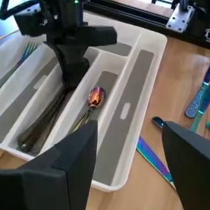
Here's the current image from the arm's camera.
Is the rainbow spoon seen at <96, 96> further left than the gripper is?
yes
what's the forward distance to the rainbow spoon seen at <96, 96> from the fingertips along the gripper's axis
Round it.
Around 10 inches to go.
